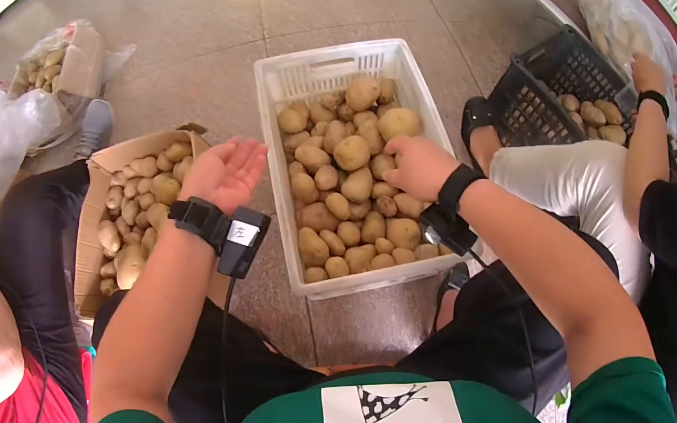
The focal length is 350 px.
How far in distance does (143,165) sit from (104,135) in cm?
22.8

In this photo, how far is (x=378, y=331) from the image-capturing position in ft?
2.424

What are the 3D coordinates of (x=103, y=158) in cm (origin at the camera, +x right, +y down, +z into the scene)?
(-55.6, -15.1, 68.9)

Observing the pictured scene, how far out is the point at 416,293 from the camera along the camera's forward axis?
2.526 feet

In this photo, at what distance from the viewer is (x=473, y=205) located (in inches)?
13.47

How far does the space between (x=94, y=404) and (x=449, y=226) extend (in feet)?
1.332

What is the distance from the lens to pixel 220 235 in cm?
32.9

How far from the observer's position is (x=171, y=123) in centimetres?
93.2

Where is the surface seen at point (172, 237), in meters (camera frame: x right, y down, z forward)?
(-0.161, 0.022, 0.308)

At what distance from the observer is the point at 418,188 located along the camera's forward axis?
39.1 cm

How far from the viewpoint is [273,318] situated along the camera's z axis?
2.456ft

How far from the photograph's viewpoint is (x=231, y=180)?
0.404 meters

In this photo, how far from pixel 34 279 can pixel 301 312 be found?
56.6 cm

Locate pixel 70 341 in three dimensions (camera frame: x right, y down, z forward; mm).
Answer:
(-486, 217, 454)

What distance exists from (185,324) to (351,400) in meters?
0.178

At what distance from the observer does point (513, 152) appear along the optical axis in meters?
0.614
